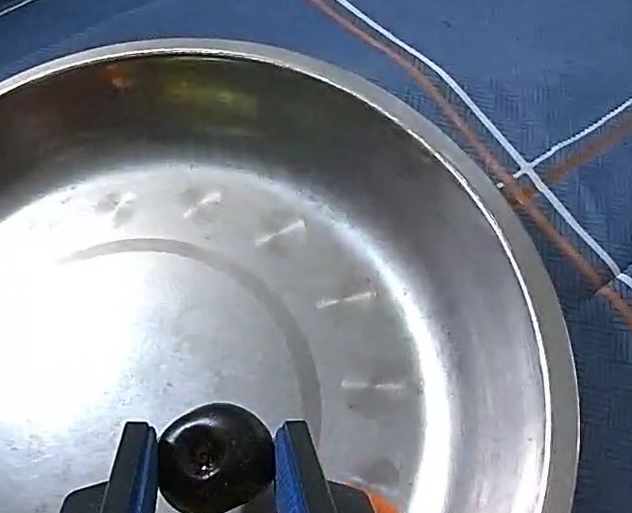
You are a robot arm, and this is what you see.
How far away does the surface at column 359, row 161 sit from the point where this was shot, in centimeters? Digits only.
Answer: 17.9
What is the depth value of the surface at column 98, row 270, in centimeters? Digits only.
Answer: 18.3
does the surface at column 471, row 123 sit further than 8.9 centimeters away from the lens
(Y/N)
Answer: Y
